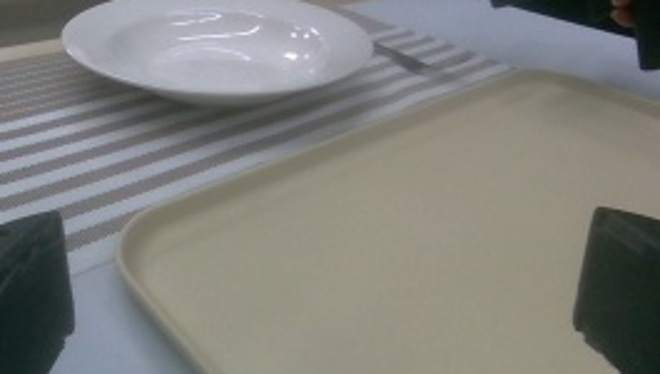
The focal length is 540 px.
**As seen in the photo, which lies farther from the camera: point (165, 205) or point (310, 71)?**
Point (310, 71)

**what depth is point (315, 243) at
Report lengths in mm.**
244 mm

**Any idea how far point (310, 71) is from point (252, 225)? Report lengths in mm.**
175 mm

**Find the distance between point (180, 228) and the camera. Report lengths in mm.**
239 mm

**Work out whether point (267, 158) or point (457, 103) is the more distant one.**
Point (457, 103)

